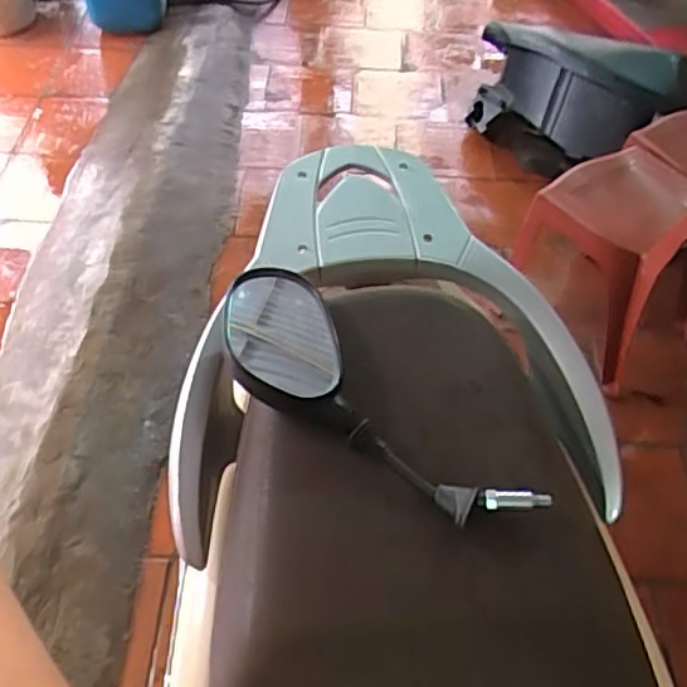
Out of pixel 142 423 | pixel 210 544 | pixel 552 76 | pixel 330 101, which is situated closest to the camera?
pixel 210 544

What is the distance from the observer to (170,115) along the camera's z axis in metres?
2.140

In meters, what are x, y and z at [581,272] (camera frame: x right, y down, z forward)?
(0.596, -0.178, 1.792)

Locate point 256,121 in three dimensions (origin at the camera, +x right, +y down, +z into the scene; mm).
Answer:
(-288, -729, 2326)

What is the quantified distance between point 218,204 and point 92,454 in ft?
2.835

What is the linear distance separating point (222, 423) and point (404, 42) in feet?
7.549

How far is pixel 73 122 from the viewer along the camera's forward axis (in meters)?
2.445

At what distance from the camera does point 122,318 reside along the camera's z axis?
5.470 ft

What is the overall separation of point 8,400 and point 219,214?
767 mm

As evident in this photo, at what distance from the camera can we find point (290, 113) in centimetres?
230.8

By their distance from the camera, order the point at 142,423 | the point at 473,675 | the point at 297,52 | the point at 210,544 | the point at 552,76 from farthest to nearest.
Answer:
the point at 297,52 → the point at 552,76 → the point at 142,423 → the point at 210,544 → the point at 473,675

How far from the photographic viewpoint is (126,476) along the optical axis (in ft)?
4.714

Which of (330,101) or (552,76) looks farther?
(330,101)

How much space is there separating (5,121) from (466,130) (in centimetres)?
164.2

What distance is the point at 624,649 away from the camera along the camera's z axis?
483 mm

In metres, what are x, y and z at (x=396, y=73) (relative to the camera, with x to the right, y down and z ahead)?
(0.187, -0.945, 2.487)

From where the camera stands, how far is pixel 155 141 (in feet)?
7.035

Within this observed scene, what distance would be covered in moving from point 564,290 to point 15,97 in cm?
204.6

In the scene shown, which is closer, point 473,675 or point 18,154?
point 473,675

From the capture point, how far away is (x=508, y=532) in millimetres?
514

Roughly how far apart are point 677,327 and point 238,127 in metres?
1.451

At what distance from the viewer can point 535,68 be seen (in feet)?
6.639

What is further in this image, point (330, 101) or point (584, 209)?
point (330, 101)
